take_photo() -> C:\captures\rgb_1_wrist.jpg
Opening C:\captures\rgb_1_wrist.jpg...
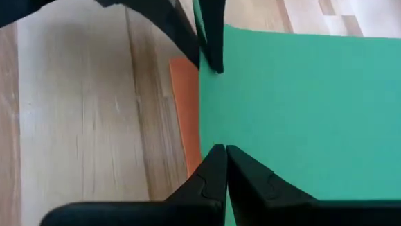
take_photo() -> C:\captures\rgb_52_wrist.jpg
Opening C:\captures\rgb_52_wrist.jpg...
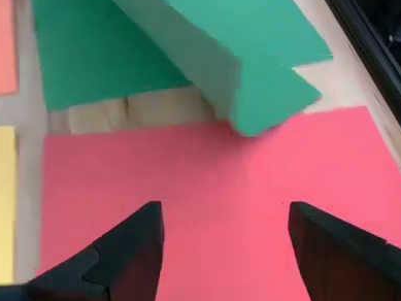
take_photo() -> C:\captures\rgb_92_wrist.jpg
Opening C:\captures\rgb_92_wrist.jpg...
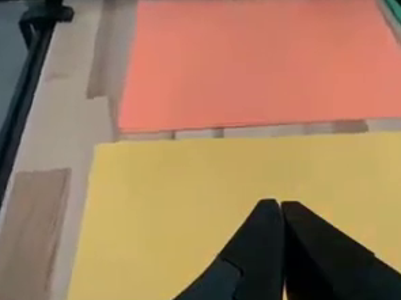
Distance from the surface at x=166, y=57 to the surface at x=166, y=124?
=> About 10.4 centimeters.
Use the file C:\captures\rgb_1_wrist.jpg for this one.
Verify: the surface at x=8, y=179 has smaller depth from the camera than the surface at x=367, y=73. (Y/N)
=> Y.
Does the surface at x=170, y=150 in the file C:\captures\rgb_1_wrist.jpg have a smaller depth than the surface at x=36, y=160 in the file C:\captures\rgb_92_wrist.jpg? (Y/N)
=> Y.
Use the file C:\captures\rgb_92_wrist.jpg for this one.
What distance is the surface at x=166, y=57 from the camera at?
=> About 48.5 centimeters.
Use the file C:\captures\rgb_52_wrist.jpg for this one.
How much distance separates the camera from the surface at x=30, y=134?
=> About 28.1 centimeters.
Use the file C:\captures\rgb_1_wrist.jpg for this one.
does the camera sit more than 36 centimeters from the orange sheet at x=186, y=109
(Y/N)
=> N.
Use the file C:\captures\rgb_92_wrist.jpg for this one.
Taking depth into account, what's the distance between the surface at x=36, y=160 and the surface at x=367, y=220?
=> About 28.0 centimeters.
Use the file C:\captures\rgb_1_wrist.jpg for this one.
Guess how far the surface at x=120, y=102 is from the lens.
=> About 16.4 centimeters.
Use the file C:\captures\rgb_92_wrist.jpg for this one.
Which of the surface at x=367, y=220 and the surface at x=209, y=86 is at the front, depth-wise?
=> The surface at x=367, y=220.
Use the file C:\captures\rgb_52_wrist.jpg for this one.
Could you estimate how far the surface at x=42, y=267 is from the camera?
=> About 22.7 centimeters.
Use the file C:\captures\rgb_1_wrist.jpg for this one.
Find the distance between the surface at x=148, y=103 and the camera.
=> About 16.4 centimeters.
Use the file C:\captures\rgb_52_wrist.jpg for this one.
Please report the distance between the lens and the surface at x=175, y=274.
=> About 23.6 centimeters.
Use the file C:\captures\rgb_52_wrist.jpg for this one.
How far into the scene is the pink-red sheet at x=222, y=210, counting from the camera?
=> About 26.7 centimeters.
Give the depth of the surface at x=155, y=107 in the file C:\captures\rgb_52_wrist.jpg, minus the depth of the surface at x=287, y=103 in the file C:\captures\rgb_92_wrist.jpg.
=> -11.3 centimeters.
